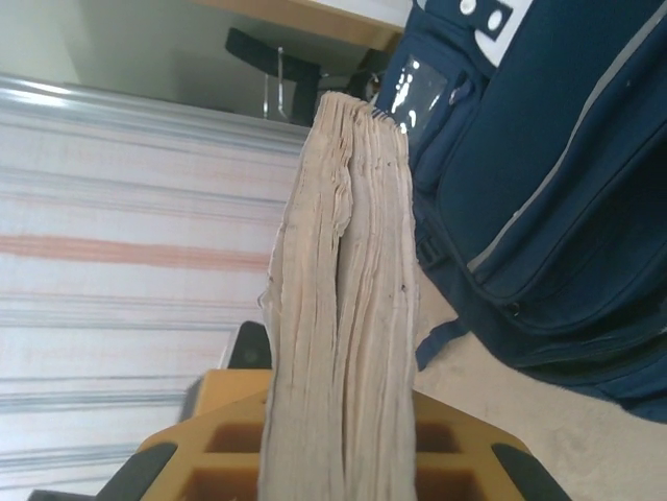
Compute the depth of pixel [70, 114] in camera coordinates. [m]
0.648 meters
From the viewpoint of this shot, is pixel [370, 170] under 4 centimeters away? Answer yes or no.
No
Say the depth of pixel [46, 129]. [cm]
63.2 centimeters
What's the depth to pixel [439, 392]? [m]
0.451 meters
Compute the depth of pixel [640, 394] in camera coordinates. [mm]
206 millimeters
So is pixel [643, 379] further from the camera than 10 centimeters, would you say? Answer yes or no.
Yes
